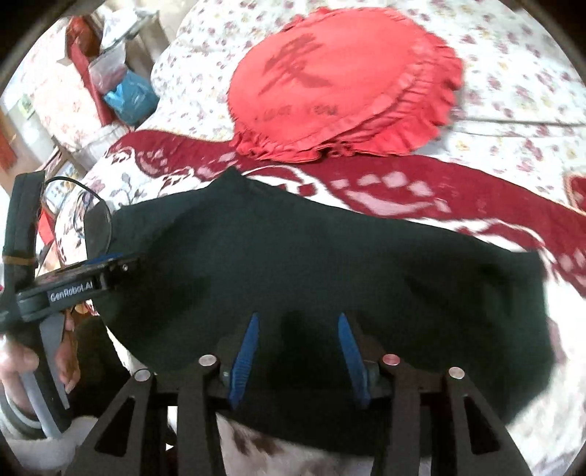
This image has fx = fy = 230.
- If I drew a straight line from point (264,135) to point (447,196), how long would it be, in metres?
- about 0.266 metres
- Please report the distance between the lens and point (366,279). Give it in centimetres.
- about 14.5 centimetres
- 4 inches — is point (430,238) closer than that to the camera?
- no
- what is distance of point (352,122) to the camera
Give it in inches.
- about 9.4 inches
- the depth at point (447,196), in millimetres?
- about 173 millimetres
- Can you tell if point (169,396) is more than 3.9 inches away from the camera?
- no
